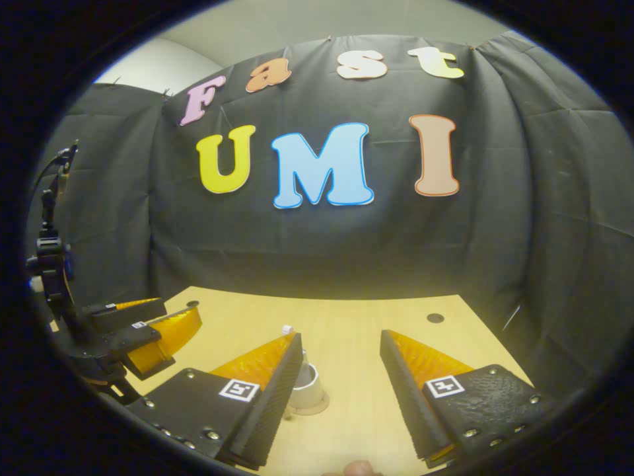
**Please identify which of pixel column 291, row 257 and pixel column 348, row 112 is nearest the camera.**
pixel column 348, row 112

**Could you tell me how far apart pixel column 211, row 368 and pixel column 348, row 112 really are? [centimetres]**
95.1 centimeters

**Can you tell me whether pixel column 211, row 368 or pixel column 269, row 149 is closer to the camera?**
pixel column 211, row 368

**What depth does the camera see pixel column 477, row 172 at? [centimetres]**
52.0 centimeters

**the depth at pixel column 453, row 119? [centimetres]**
50.1 centimeters

